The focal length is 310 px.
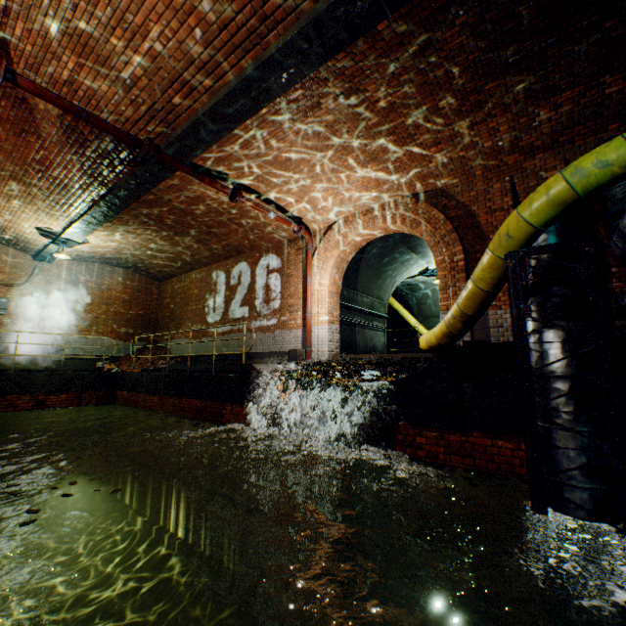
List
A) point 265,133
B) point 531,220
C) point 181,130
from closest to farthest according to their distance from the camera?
point 531,220, point 181,130, point 265,133

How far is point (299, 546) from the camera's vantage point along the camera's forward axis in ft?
20.3

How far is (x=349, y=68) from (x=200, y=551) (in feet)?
34.3

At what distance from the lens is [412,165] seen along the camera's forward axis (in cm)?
705

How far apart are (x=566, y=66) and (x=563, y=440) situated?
5535 millimetres

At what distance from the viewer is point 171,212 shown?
30.4 feet

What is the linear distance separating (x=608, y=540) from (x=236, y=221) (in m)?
10.1

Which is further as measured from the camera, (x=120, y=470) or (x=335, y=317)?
(x=120, y=470)

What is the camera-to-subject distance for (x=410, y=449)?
4941 millimetres

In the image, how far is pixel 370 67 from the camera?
184 inches

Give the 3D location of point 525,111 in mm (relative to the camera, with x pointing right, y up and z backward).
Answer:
(3794, 3602, -5582)

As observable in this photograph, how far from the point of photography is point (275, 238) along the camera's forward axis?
34.9 ft

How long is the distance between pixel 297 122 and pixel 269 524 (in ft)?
26.1

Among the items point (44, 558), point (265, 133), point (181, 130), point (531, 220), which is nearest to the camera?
point (531, 220)

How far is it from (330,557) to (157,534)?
223 inches

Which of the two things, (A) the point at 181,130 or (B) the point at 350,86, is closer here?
(B) the point at 350,86

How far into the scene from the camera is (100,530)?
955cm

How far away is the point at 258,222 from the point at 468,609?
31.7ft

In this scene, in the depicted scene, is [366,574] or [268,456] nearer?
[366,574]

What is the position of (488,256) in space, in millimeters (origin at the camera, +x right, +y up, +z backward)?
(2250, 721, -4012)

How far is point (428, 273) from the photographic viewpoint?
14586 mm

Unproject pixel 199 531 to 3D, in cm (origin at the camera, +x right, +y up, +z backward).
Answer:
(-287, -550, -788)

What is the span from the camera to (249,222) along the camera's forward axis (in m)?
9.94
